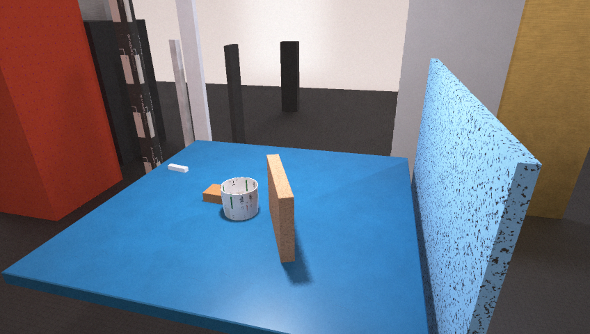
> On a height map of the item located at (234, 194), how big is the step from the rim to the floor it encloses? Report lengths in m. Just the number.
0.067
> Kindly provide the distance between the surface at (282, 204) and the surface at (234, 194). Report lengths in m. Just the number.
0.278
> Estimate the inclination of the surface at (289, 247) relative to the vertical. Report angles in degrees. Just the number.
0
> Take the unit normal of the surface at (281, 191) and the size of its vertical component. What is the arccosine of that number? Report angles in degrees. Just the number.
1
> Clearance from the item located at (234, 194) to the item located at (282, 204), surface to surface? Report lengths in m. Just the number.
0.024
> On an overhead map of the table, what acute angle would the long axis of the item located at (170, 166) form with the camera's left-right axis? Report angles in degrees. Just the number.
24
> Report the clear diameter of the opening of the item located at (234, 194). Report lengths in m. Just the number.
0.085
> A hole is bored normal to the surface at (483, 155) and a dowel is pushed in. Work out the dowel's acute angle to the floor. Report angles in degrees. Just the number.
0
